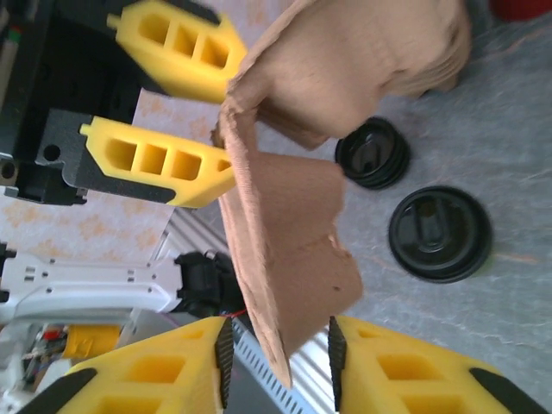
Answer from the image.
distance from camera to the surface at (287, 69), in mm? 111 mm
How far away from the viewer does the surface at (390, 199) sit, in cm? 45.6 cm
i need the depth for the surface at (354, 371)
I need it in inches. 2.6 in
